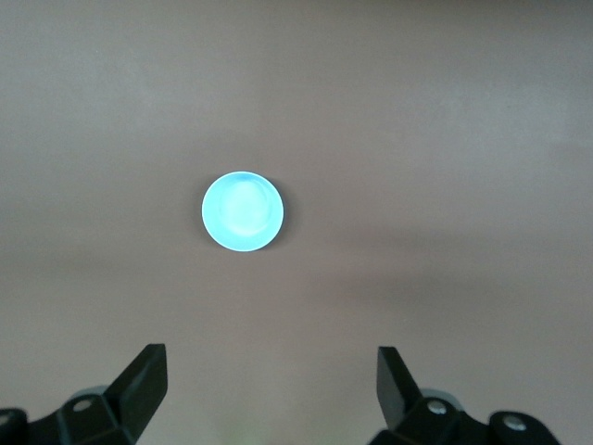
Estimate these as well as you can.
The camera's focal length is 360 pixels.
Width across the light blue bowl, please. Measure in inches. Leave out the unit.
4.9
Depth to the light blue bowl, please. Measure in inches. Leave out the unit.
22.5
